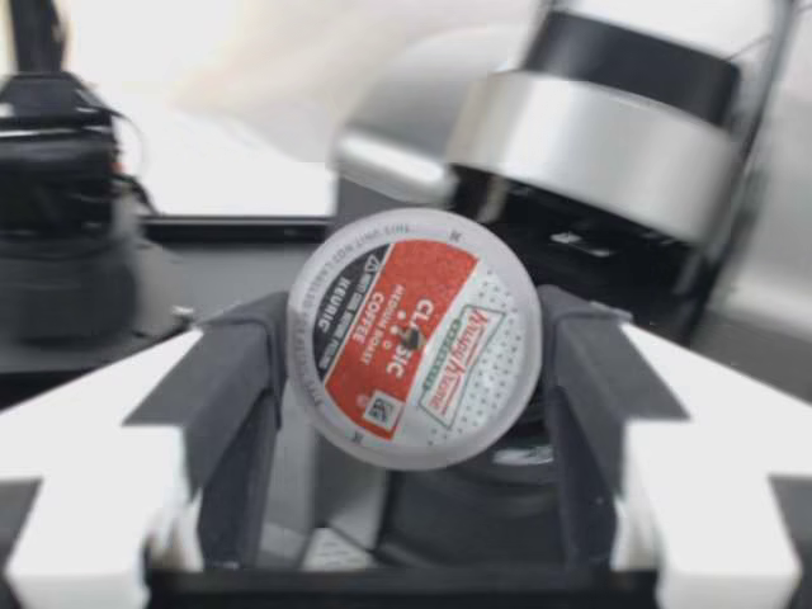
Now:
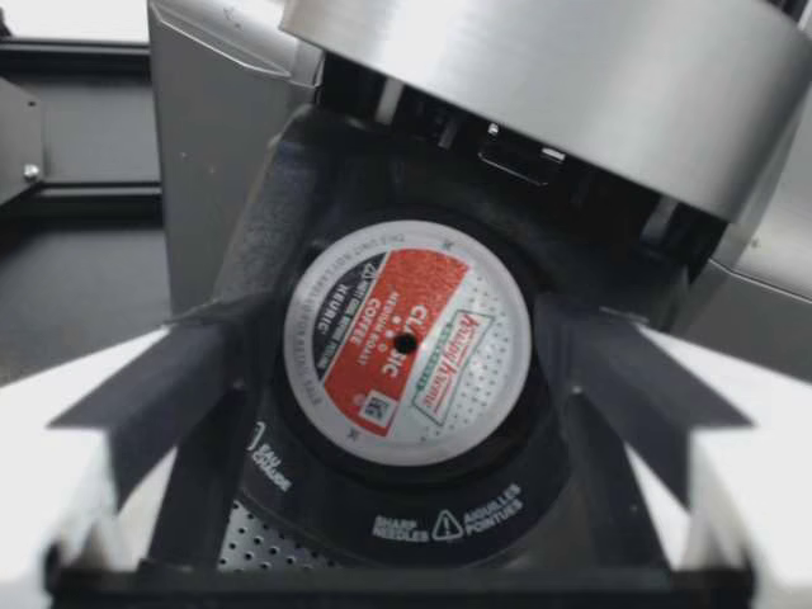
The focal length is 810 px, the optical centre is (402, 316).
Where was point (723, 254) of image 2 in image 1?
[717, 299]
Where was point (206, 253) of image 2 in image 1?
hidden
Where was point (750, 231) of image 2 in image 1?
[733, 282]
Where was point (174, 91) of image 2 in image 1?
[342, 216]
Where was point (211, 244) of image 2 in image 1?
hidden
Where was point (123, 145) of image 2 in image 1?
[249, 292]
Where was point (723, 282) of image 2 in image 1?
[721, 319]
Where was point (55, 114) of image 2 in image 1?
[195, 271]
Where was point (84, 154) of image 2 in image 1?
[219, 299]
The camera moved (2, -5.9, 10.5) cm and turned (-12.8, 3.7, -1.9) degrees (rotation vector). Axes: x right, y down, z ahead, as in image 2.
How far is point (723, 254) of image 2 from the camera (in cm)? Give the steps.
In image 1: (717, 299)
Lens distortion: small
With the camera's turn undone = (717, 299) rotated by (12.8, -3.7, 1.9) degrees = (669, 126)
Shift in y = 126 - 254 = -128 px
Pixels from centre = 126 - 316 = -190 px
Depth = (focal length * move down - pixels from centre * move ahead) / shift = (810 * (-5.9) - (-190) * 10.5) / (-128) = (-4779 - (-1995)) / (-128) = -2784 / (-128) = 21.8 cm
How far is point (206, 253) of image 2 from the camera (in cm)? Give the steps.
In image 1: hidden, so can't triangulate
Depth ~ 27.9 cm
